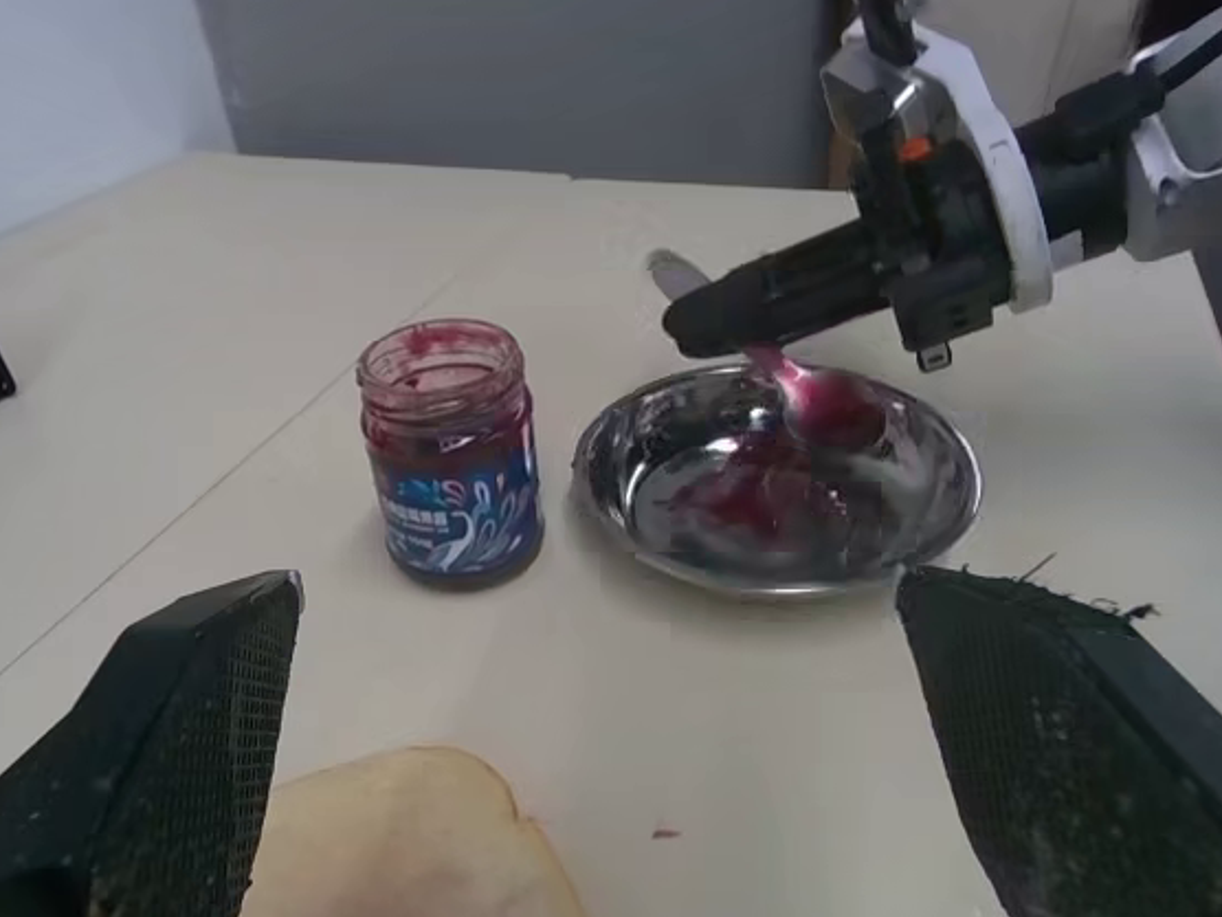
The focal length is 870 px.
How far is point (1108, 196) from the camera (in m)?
0.251
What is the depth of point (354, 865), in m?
0.211
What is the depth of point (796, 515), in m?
0.316
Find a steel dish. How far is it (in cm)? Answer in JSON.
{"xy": [629, 440], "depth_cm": 34.1}
